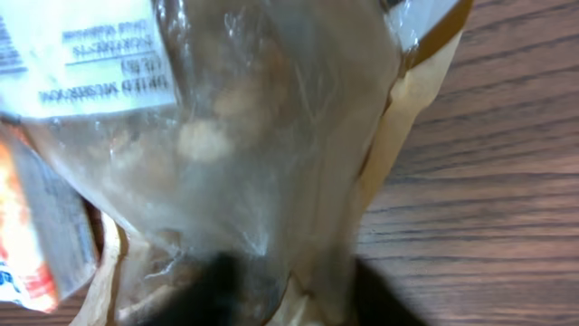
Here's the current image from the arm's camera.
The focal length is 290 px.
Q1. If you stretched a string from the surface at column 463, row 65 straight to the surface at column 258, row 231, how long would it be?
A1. Roughly 81 millimeters.

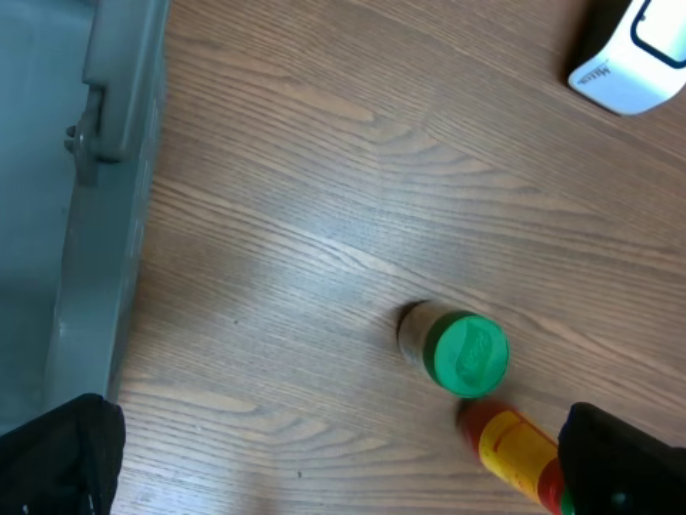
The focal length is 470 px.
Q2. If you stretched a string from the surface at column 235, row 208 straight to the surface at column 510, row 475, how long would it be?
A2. Roughly 326 millimeters.

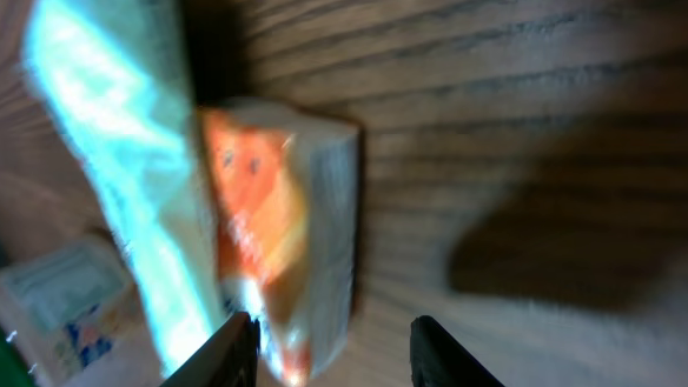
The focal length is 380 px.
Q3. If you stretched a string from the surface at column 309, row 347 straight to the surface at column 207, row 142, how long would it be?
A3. Roughly 60 millimeters.

